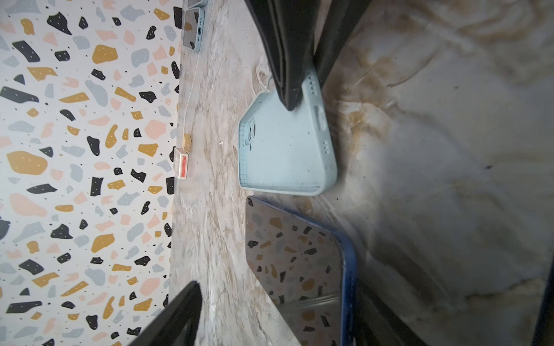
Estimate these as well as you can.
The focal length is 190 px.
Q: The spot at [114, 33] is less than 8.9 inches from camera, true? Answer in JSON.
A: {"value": false}
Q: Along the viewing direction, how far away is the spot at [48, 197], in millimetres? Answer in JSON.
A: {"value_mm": 509}
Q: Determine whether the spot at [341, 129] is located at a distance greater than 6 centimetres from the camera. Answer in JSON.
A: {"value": true}
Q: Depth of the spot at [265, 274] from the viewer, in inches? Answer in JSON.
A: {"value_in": 6.8}
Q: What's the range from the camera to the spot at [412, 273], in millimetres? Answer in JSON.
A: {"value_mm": 94}
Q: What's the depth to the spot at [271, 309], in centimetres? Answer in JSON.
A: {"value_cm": 18.6}
